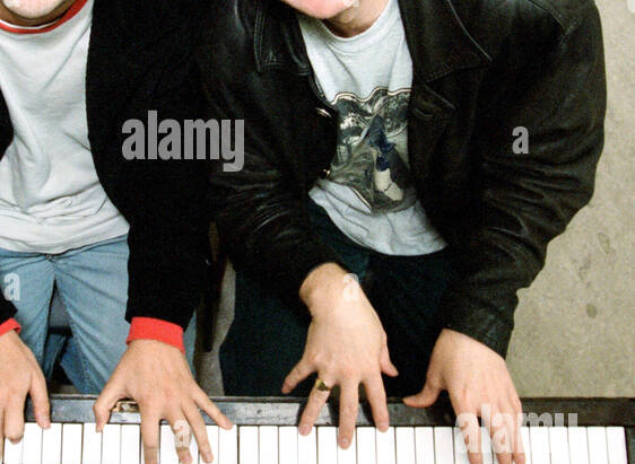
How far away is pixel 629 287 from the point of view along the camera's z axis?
240cm

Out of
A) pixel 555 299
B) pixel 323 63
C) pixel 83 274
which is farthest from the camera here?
pixel 555 299

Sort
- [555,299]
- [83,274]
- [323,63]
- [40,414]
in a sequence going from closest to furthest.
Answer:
1. [40,414]
2. [323,63]
3. [83,274]
4. [555,299]

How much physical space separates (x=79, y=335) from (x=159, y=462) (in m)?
0.65

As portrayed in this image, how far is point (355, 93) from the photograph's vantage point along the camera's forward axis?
60.6 inches

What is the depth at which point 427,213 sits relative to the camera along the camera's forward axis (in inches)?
71.2

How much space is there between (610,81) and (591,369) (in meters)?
0.78

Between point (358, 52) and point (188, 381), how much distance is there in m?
0.63

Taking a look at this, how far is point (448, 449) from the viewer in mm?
1364

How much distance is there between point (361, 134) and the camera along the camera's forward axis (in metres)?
1.61

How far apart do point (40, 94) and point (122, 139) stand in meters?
0.18

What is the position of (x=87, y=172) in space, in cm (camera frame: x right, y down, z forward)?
(-48, -12, 168)

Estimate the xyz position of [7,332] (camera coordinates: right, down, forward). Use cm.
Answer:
(-56, 18, 147)

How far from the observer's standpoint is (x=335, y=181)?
1.75 m

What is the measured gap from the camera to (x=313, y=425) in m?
1.33

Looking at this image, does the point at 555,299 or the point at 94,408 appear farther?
the point at 555,299

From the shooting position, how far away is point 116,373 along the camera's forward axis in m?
1.39

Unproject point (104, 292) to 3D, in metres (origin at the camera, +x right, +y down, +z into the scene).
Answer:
(-0.47, 0.14, 1.81)

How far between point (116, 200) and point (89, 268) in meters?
0.26

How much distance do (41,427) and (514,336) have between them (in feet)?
4.69

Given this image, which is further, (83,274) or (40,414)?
(83,274)

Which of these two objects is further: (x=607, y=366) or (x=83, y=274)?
(x=607, y=366)

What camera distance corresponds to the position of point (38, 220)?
5.64ft
